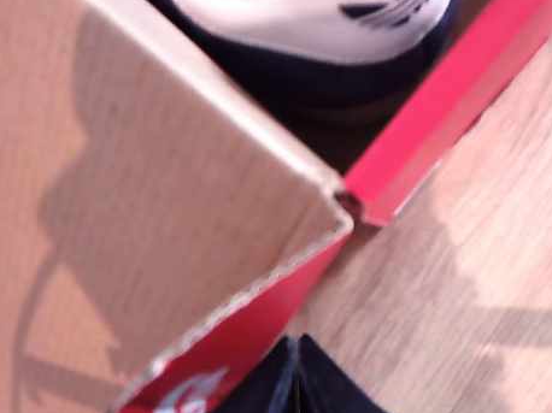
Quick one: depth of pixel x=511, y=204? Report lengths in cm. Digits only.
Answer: 18.5
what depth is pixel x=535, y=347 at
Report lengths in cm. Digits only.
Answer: 18.0
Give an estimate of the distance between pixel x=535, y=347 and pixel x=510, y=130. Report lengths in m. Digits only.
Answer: 0.074
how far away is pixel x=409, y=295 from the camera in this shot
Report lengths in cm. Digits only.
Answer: 19.1
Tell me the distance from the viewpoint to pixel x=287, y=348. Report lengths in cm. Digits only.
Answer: 12.0
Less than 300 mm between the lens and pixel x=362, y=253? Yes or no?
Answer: Yes.
